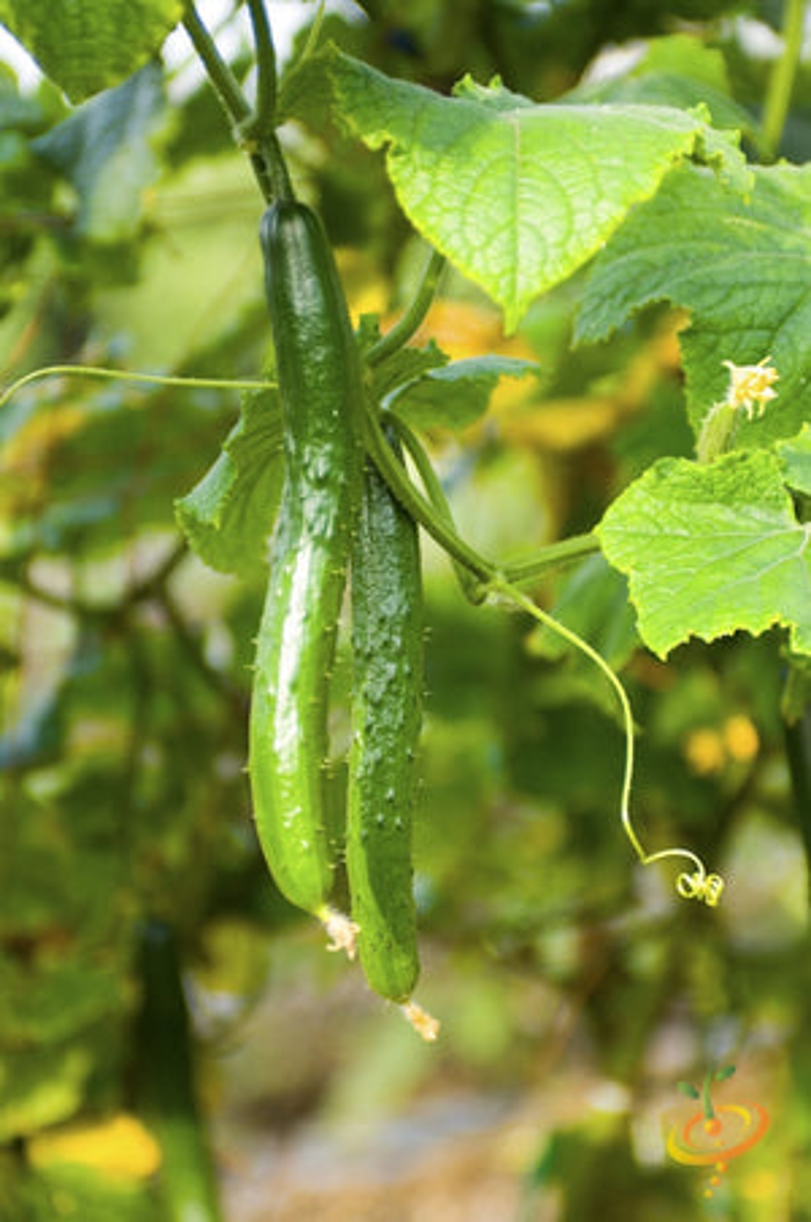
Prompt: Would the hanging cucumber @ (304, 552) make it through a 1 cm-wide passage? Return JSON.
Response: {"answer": false}

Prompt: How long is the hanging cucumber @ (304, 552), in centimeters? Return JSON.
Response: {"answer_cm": 23.5}

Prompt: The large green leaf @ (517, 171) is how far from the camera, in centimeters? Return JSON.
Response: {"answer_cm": 74.4}

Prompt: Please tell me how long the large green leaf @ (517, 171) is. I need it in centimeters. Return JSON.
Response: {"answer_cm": 13.2}

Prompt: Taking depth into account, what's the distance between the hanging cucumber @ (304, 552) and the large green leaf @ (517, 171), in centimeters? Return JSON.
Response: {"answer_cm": 14.6}

